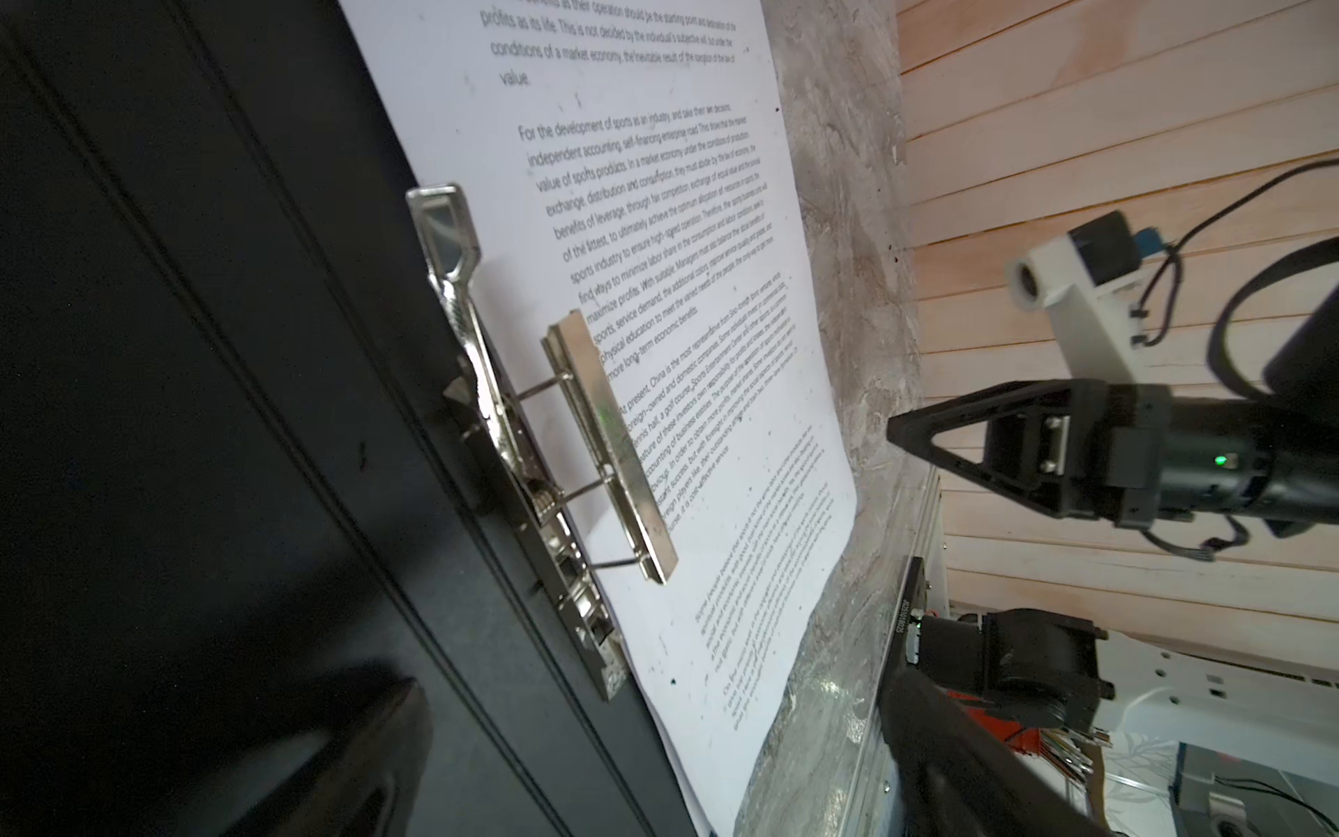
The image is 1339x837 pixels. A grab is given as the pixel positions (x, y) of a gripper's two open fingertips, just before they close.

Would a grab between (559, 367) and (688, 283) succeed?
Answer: No

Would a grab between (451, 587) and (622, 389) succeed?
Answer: Yes

